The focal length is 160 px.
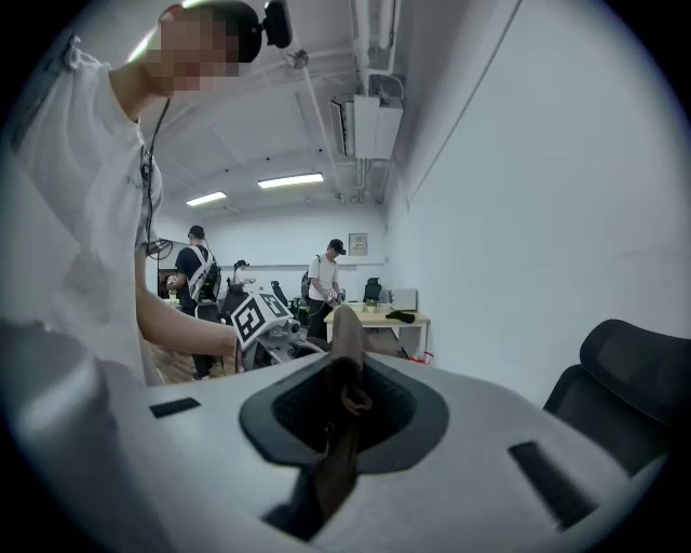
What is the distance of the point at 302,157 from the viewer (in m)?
2.603

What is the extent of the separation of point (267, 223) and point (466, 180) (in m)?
4.354

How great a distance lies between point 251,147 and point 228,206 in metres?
2.174

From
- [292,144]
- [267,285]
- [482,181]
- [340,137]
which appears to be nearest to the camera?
[482,181]

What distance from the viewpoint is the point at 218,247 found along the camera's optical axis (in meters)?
4.108

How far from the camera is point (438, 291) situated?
1259mm

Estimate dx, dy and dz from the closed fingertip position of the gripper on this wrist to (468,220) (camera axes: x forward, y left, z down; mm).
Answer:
(731, -751, -360)

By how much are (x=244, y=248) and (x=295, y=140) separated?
310.3 cm

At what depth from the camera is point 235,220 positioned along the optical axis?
4057mm

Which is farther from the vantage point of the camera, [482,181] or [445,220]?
[445,220]

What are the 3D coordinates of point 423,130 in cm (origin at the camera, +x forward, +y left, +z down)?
(124.6, -78.1, -143.2)

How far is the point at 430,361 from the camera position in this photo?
3.603ft

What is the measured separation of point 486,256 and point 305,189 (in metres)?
3.752

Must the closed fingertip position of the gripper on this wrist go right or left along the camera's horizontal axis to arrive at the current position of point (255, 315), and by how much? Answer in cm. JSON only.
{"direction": "left", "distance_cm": 13.2}

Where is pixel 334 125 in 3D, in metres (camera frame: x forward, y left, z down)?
(1.562, 0.155, -1.746)

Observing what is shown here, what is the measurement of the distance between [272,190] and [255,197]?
1.949 ft

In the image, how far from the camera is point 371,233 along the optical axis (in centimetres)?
385.5

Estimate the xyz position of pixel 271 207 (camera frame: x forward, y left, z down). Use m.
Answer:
(3.971, 2.033, -1.692)

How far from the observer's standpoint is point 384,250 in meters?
3.822

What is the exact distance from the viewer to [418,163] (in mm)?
1546

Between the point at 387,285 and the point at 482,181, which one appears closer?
the point at 482,181

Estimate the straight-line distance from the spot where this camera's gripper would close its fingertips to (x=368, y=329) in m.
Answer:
3.532

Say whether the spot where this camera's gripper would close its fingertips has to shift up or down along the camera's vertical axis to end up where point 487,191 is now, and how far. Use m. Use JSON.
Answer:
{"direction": "up", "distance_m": 0.460}

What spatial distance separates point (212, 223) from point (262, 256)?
2.318 metres

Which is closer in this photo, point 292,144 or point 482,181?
point 482,181

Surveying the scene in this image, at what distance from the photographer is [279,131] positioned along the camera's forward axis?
199.2 centimetres

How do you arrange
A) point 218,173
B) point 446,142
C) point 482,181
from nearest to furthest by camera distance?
1. point 482,181
2. point 446,142
3. point 218,173
